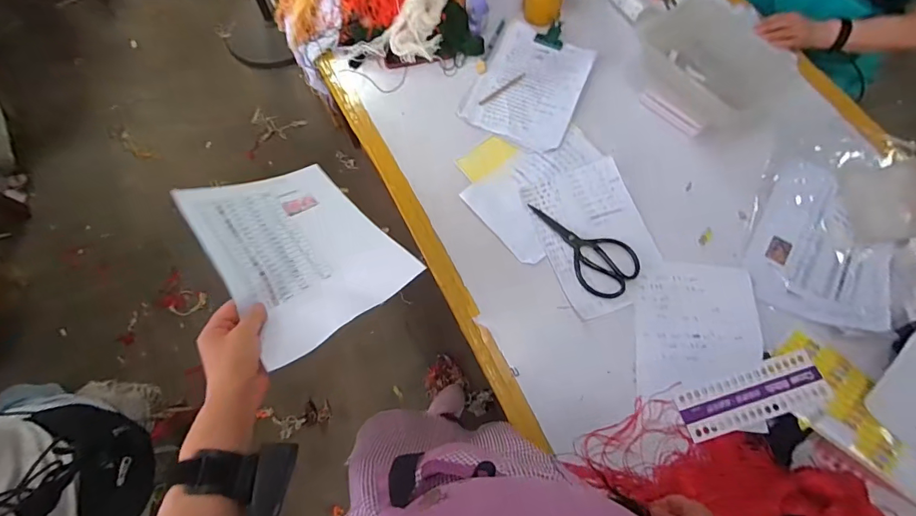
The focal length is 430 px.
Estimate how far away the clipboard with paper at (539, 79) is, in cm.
99.4
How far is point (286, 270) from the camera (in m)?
0.533
